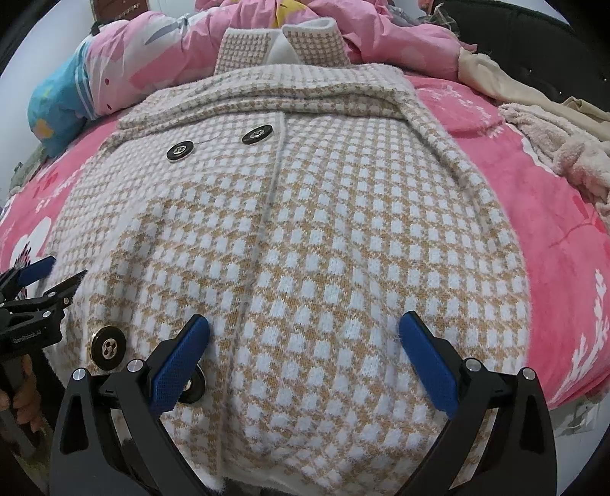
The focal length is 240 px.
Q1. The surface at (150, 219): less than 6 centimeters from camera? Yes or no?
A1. no

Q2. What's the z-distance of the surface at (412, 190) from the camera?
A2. ~13.9 centimeters

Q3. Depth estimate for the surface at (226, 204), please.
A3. ~13.2 centimeters

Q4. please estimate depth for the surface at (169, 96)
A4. ~27.2 centimeters

